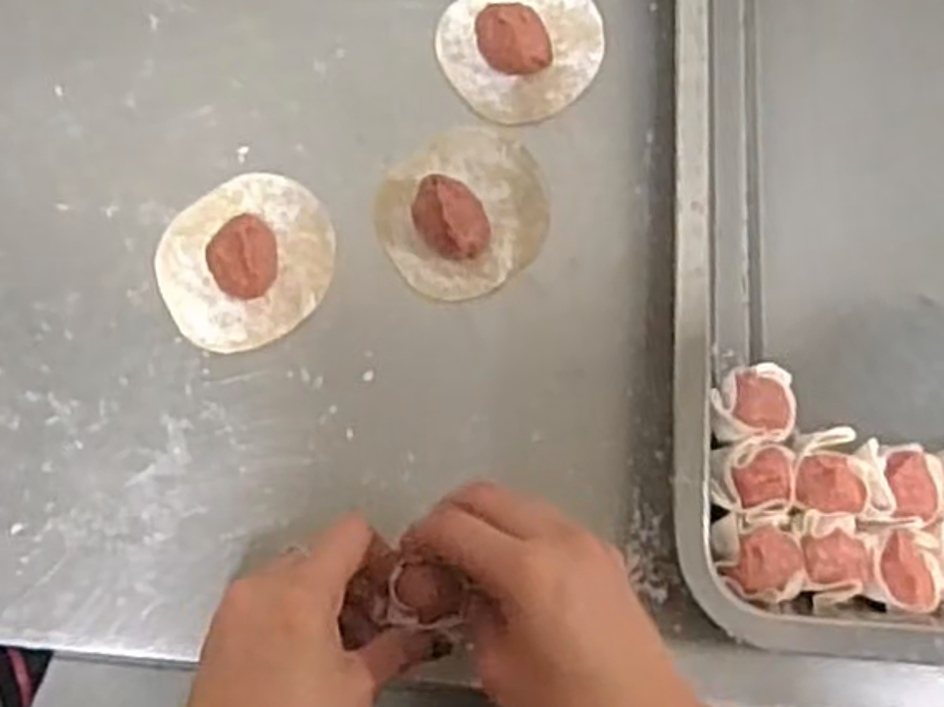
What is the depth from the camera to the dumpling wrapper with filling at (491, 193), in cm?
52.2
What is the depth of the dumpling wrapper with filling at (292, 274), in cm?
51.6
